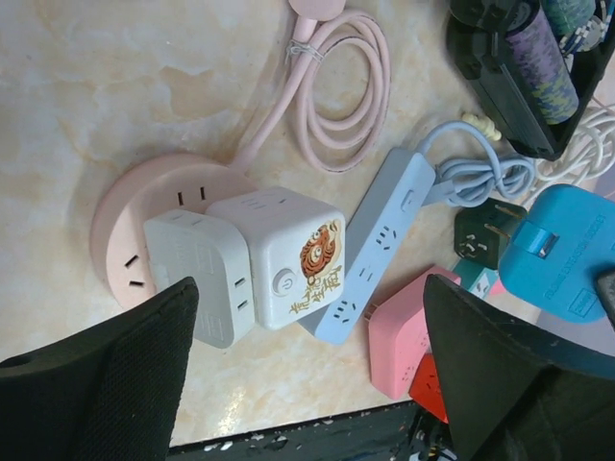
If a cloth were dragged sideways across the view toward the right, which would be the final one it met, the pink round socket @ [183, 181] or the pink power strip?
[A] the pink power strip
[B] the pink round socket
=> A
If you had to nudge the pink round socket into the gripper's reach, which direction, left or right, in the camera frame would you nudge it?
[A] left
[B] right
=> B
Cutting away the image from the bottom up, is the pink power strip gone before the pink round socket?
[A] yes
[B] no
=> A
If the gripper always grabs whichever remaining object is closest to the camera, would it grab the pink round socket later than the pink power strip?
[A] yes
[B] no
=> B
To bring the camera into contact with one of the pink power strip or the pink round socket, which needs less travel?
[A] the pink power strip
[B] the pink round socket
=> B
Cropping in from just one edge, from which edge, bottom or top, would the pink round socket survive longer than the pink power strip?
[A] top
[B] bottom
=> B
